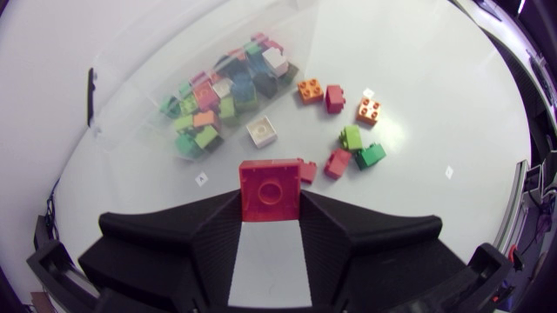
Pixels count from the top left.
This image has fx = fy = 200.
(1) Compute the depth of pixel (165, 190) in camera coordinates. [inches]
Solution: 11.1 inches.
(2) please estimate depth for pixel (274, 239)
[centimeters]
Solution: 23.5 centimeters.
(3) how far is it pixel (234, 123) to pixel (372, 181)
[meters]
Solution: 0.206 meters.
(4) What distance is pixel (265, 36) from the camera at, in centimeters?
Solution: 16.8 centimeters.
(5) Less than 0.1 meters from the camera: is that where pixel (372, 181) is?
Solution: No.
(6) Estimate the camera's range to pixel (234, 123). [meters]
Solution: 0.268 meters.
